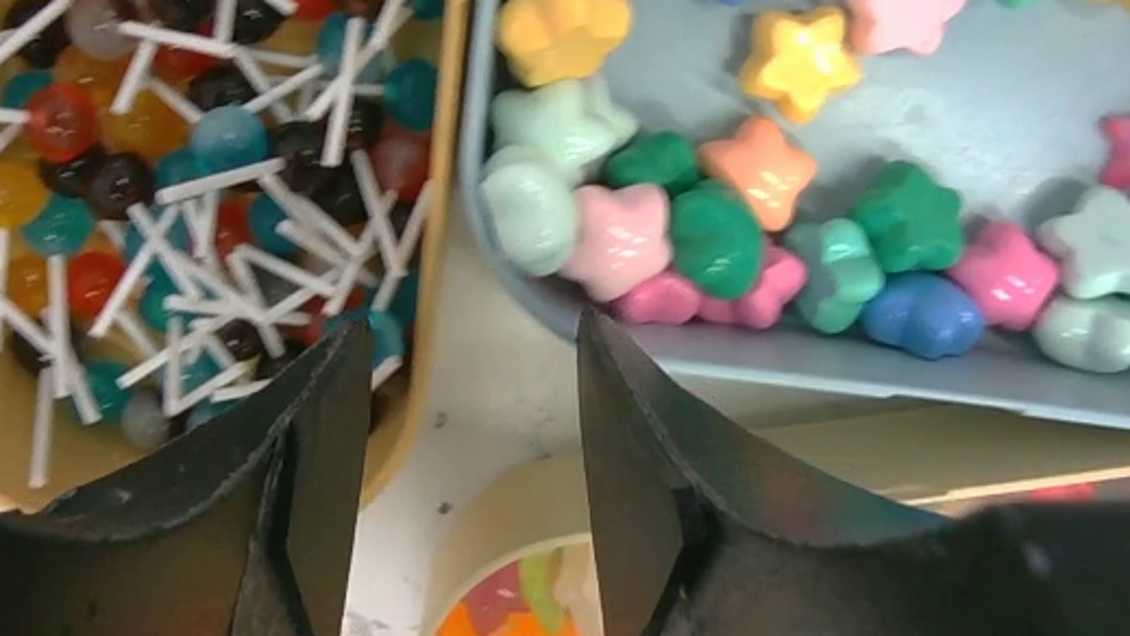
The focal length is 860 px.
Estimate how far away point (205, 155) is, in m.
0.165
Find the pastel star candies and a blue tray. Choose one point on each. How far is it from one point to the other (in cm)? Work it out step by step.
Pastel star candies: pixel (795, 62), depth ≈ 16.7 cm
Blue tray: pixel (1024, 103), depth ≈ 18.1 cm
Offset across the image ≈ 5.5 cm
Depth offset = 18.1 - 16.7 = 1.4 cm
Total distance = √(offset across the image² + depth offset²) = √(5.5² + 1.4²) = 5.7 cm
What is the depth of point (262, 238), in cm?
17.6
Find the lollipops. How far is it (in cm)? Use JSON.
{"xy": [188, 29], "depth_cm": 16.3}
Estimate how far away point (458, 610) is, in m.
0.189
